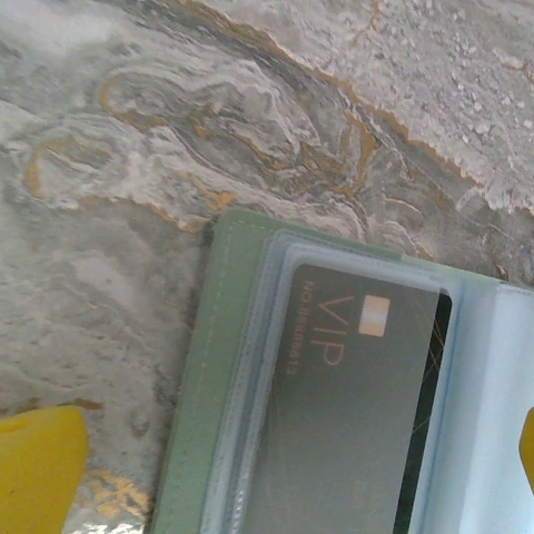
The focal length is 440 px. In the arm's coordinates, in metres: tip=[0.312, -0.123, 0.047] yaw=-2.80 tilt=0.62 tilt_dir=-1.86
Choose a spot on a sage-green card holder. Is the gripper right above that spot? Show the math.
Sage-green card holder: pixel (250, 467)
Going straight down, the gripper lands at: (270, 406)
Offset right in the picture ≈ -0.005 m
Offset up in the picture ≈ -0.016 m
Picture right, in the arm's axes = (cos(yaw), sin(yaw)) = (cos(-2.80), sin(-2.80)) = (-0.942, -0.335)
Picture up, in the arm's axes = (-sin(yaw), cos(yaw)) = (0.335, -0.942)
Move = offset right × picture right + offset up × picture up = -0.005 × (-0.942, -0.335) + (-0.016) × (0.335, -0.942) = (-0.001, 0.017) m
New position = tip + move = (0.312, -0.123) + (-0.001, 0.017) = (0.311, -0.106) m
Distance to move = √((-0.001)² + 0.017²) = 0.017 m
Lined up (within 0.02 m)? 0.017 < 0.02, so yes
